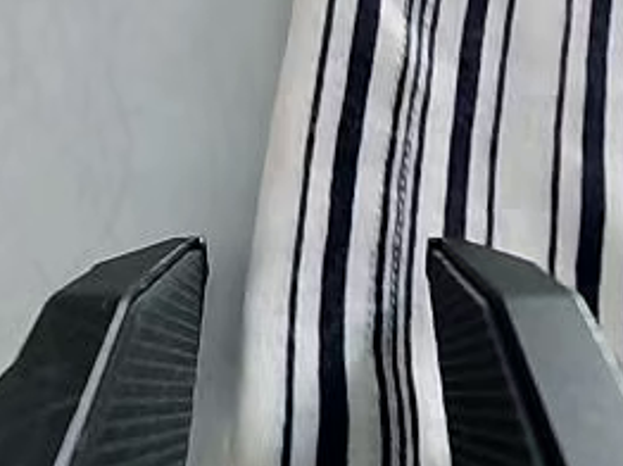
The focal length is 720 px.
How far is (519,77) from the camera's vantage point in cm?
11.9

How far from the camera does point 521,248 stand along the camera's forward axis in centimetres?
11.3

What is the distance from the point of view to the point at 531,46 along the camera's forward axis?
0.12m

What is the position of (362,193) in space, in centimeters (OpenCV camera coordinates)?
(0.8, -0.6, 11.1)

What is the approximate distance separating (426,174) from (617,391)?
5.6 centimetres

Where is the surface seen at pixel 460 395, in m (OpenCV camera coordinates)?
(0.016, 0.018, 0.079)

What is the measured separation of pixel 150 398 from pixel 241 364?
3.4cm

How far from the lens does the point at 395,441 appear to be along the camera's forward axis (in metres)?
0.10

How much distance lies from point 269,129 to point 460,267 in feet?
0.15

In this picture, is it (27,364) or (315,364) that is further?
(315,364)

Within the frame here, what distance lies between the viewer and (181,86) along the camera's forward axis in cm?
11.8

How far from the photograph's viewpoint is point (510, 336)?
68 mm

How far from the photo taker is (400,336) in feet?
0.34

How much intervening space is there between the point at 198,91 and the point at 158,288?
0.05 metres

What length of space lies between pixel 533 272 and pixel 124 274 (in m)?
0.05

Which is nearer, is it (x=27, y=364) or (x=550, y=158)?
(x=27, y=364)

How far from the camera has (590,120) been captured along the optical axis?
0.387 ft

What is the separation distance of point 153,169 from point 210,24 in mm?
27

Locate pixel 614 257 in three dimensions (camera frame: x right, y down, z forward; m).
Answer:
(0.048, 0.004, 0.113)

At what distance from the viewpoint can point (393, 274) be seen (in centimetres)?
10.7
